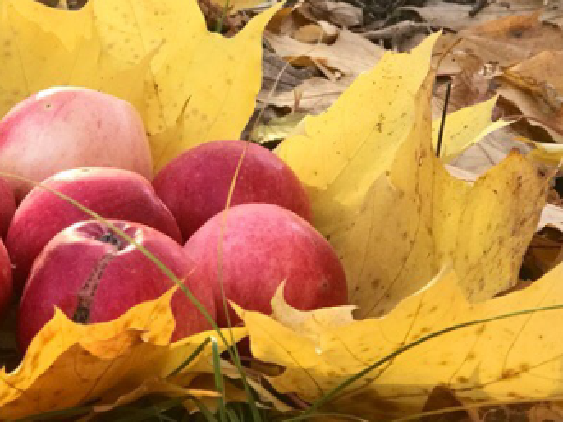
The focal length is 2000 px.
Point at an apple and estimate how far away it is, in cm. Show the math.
Position in the image: (109, 278)
Edge pixels: (27, 281), (197, 276)
Span in the image = √((197 − 27)² + (281 − 276)²) = 170 px
Real span ≈ 5.4 cm
Depth = focal length × real span ÷ span in the image = 2000 × 5.4 ÷ 170 = 63.5 cm
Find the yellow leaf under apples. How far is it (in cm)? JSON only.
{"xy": [87, 53], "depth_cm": 77.7}
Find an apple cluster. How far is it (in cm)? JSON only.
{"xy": [63, 235], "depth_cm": 64.6}
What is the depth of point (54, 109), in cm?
71.5
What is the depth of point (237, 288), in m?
0.657
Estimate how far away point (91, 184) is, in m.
0.677
